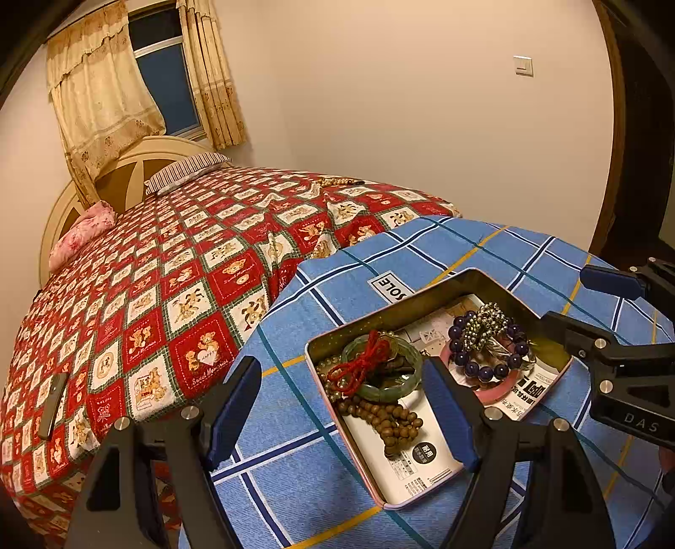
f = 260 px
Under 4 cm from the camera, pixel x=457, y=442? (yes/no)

No.

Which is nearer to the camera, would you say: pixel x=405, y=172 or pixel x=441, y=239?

Pixel x=441, y=239.

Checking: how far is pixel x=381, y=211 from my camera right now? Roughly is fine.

About 48 cm.

